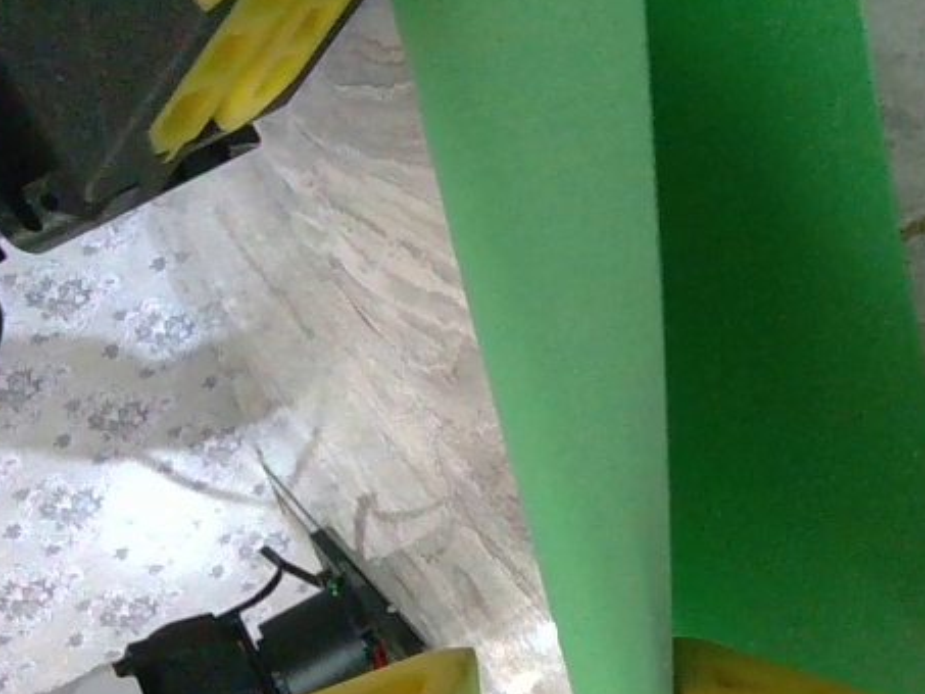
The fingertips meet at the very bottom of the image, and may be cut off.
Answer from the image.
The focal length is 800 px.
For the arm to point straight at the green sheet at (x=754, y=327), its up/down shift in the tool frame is 3.7 cm up.
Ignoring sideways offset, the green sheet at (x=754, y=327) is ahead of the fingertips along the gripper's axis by 1.9 cm.
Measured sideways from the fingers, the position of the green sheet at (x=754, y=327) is 2.2 cm to the right.
